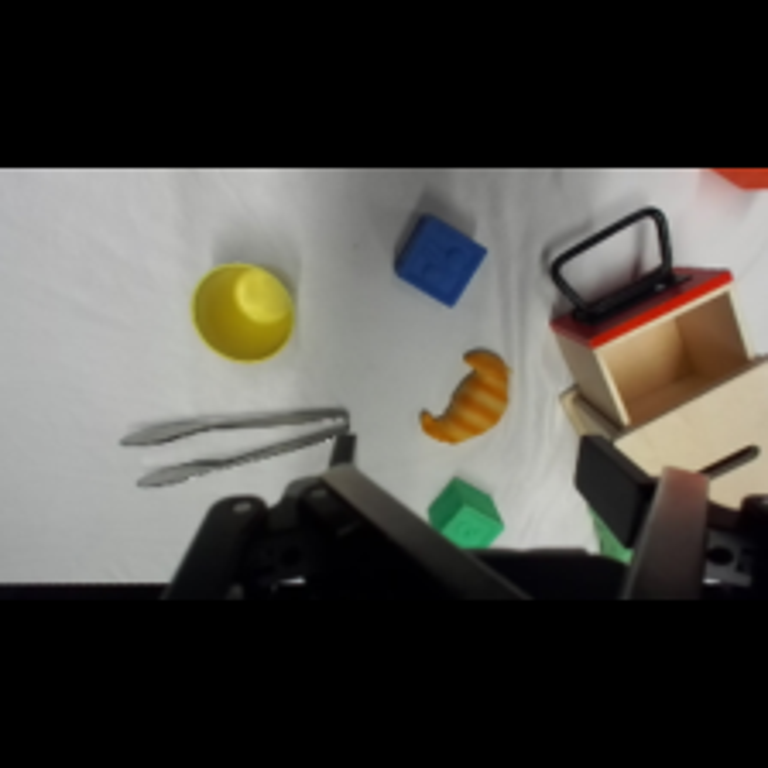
Which half of the frame is the worse place to drop a tool that must not touch the handle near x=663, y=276, left or right?
right
If the gripper is at the image centre, which way, right or left, must it move in the image to get away from the handle?
left
